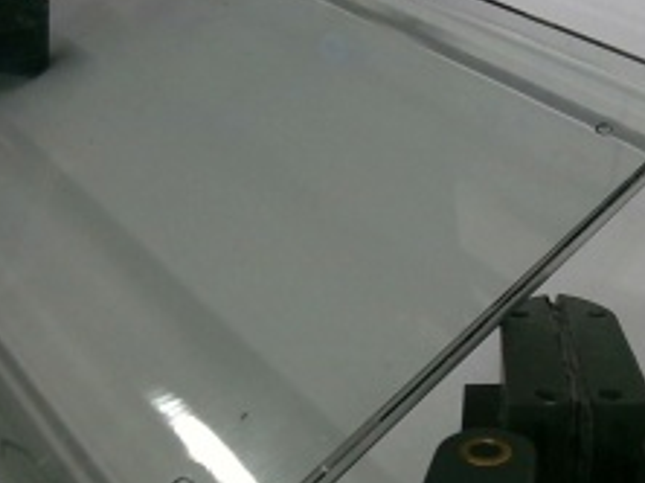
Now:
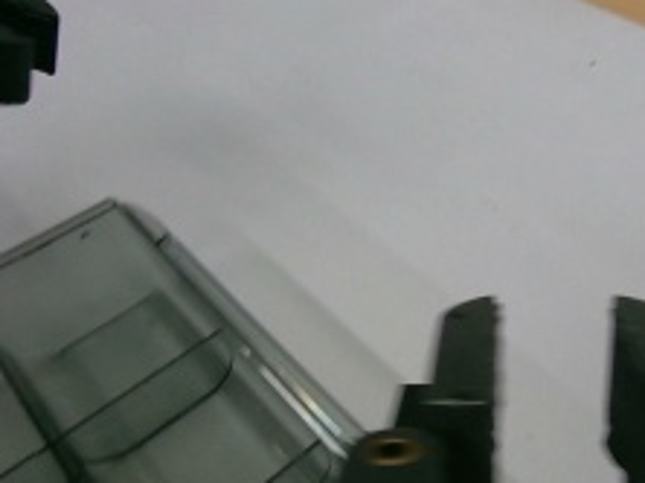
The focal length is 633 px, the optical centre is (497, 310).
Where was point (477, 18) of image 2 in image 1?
out of view
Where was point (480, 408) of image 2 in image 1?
on the gripper
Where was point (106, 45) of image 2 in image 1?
out of view
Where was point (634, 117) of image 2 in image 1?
out of view
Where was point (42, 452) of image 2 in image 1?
out of view
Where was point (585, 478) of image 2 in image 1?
hidden
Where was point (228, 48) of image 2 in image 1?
out of view
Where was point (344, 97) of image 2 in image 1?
out of view
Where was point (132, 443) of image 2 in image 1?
out of view
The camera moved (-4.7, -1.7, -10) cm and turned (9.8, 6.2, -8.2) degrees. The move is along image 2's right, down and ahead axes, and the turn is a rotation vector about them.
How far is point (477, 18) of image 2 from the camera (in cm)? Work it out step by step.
In image 1: out of view, so can't triangulate
Depth ≈ 38.7 cm
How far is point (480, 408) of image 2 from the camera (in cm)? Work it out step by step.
In image 1: it moves with the camera, so can't triangulate
Depth ≈ 7.7 cm
